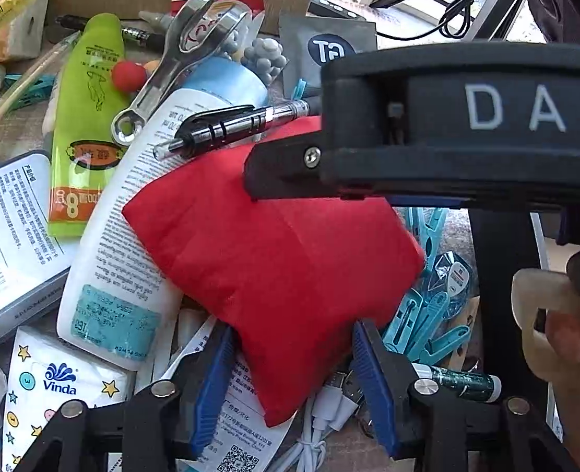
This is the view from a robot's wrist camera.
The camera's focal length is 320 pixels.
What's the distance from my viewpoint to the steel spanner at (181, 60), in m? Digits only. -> 0.122
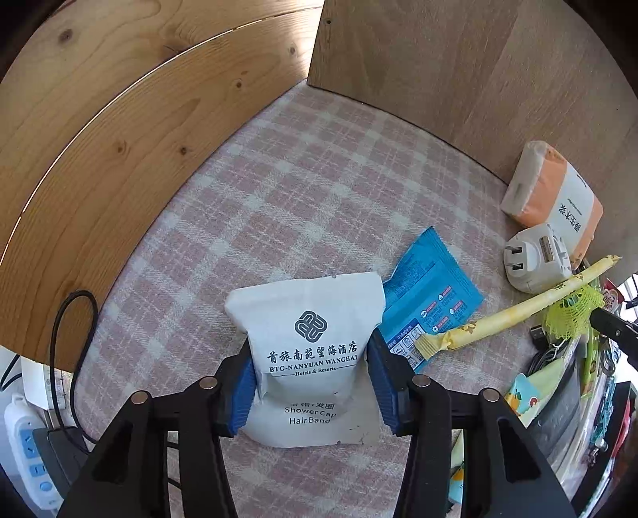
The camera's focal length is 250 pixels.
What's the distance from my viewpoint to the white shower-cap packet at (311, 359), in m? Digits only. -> 0.102
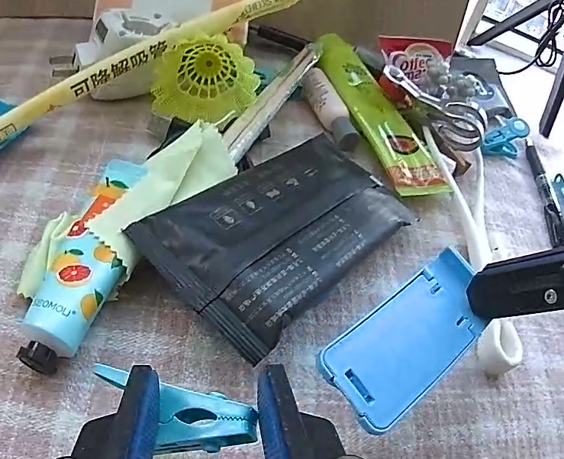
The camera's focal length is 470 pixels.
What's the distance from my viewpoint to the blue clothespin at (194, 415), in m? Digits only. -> 0.114
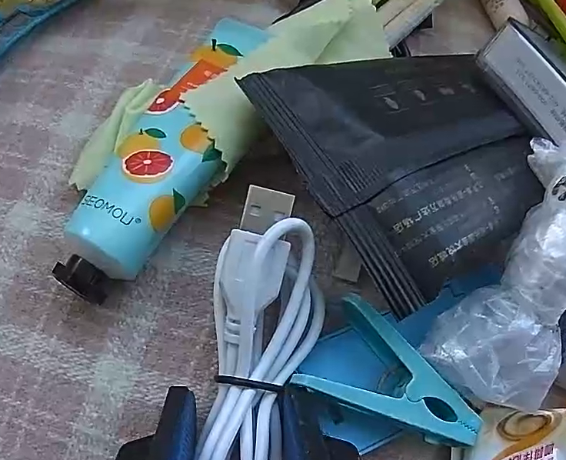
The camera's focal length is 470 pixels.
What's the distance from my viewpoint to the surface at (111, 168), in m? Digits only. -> 0.127
